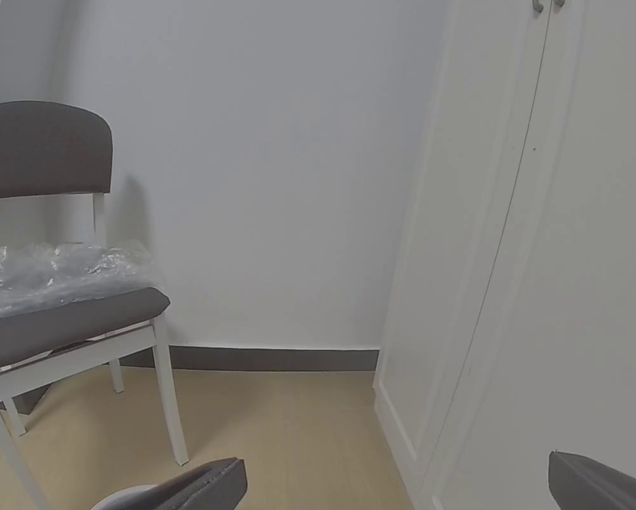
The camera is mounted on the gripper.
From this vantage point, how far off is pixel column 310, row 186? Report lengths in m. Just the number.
0.973
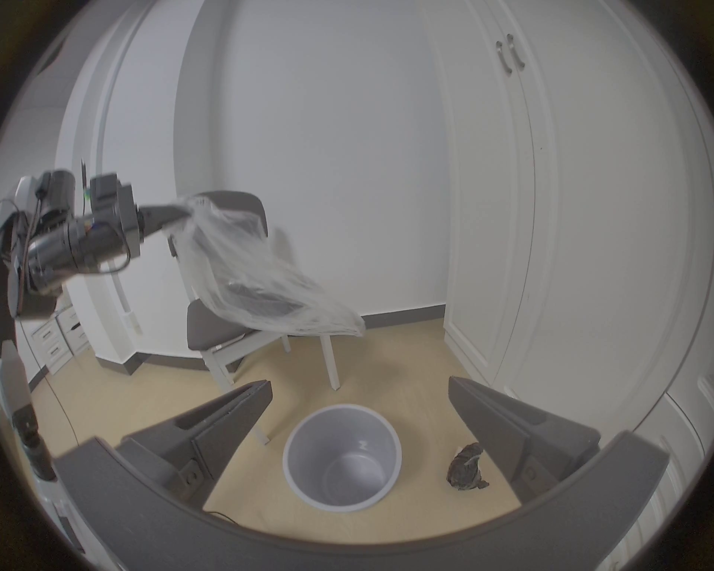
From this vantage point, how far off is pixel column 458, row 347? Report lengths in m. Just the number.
0.780
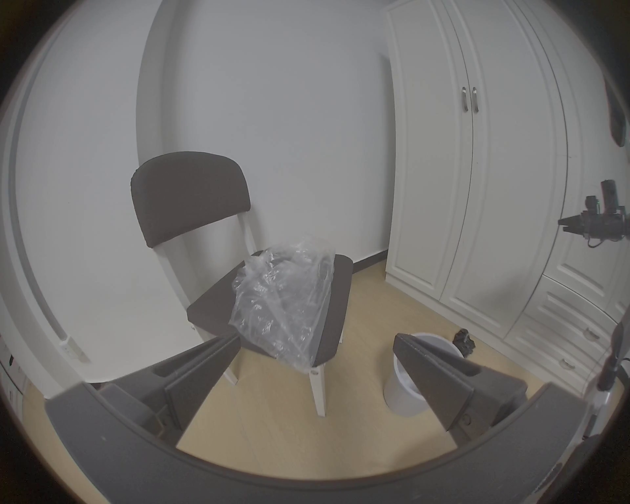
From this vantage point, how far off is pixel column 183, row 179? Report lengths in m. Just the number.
0.335
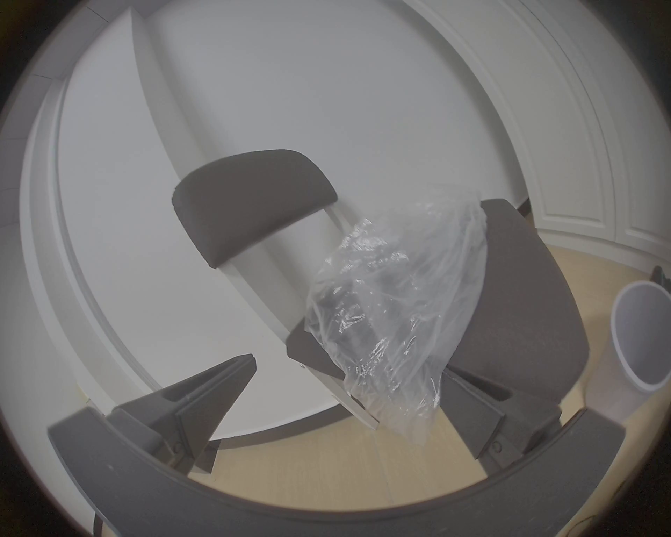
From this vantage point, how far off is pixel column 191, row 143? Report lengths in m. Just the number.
0.445
